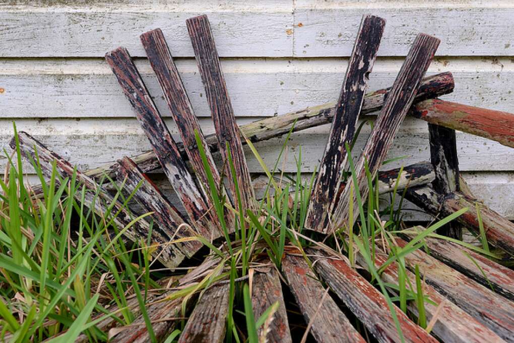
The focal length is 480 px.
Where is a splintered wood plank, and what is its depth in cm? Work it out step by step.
Position in the image: (286, 123)
Opposite edges: (35, 187), (452, 79)
Span in pixels = sqrt((452 - 35)**2 + (187 - 79)**2) = 431 px
Real span ~ 112.0 cm
Depth = focal length * real span / span in pixels = 480 * 112.0 / 431 = 124.7 cm
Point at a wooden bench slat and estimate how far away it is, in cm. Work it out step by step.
Position in the image: (344, 123)
Opposite edges: (314, 229), (374, 16)
Span in pixels = sqrt((374 - 314)**2 + (229 - 16)**2) = 221 px
Real span ~ 54.4 cm
Depth = focal length * real span / span in pixels = 480 * 54.4 / 221 = 118.2 cm
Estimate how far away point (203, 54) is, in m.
1.221
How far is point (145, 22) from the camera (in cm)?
125.0
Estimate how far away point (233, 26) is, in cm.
125.6
